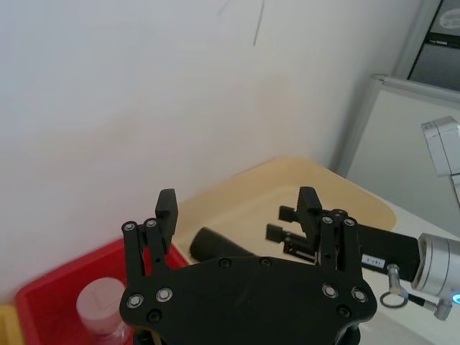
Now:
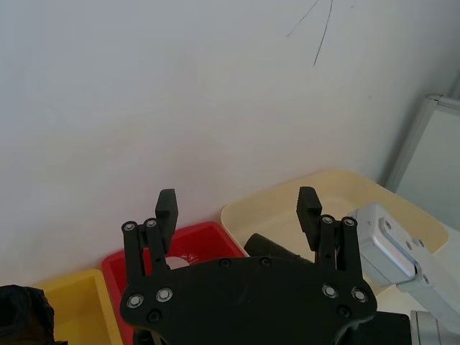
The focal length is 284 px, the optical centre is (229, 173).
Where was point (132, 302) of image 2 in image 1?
on the gripper
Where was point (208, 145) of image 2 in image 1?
[138, 144]
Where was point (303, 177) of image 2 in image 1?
[256, 166]
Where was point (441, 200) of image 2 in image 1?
[390, 179]
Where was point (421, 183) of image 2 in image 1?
[371, 164]
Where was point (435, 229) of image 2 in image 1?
[385, 213]
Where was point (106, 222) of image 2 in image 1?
[12, 247]
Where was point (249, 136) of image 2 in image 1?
[187, 129]
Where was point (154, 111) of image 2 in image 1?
[58, 109]
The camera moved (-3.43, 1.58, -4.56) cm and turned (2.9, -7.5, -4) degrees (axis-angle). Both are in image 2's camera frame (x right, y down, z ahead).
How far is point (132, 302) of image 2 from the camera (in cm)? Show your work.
In image 1: it moves with the camera, so can't triangulate
Estimated depth: about 10.6 cm
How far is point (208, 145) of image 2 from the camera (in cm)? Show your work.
In image 1: (138, 144)
Lens distortion: small
Corrected for the turn = (138, 144) rotated by (-2.9, 7.5, 4) degrees = (179, 154)
Disparity in x = 179 - 208 = -29 px
Pixels from centre = 179 - 229 = -50 px
Depth = (focal length * move right - pixels from centre * move ahead) / disparity = (284 * (-3.43) - (-50) * (-4.56)) / (-29) = (-974.12 - 228) / (-29) = -1202.12 / (-29) = 41.5 cm
